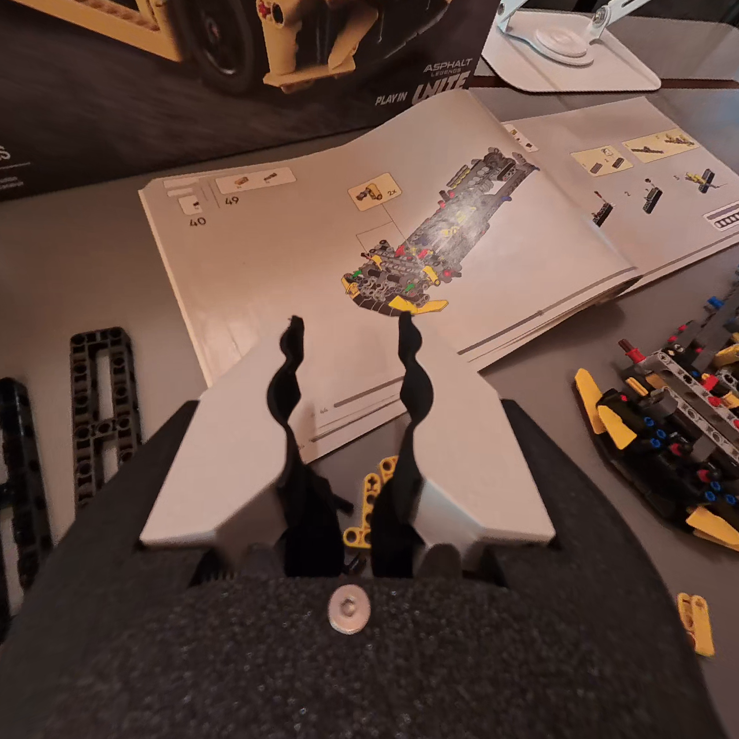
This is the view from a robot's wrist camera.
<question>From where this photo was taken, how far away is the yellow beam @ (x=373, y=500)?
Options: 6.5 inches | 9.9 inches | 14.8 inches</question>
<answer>6.5 inches</answer>
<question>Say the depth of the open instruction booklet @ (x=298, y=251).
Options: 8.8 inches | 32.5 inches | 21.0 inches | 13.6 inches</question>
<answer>8.8 inches</answer>
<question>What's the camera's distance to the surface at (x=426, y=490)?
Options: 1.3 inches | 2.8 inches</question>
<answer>2.8 inches</answer>
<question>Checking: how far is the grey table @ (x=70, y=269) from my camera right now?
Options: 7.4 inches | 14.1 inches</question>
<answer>7.4 inches</answer>
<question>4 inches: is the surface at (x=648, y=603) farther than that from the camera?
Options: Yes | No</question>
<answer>No</answer>
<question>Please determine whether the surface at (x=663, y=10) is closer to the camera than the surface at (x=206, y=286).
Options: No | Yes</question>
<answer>No</answer>
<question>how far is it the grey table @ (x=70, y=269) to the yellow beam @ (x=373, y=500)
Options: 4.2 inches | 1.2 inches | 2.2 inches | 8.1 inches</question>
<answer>8.1 inches</answer>
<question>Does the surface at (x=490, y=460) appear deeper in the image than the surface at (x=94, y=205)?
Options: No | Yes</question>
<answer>No</answer>
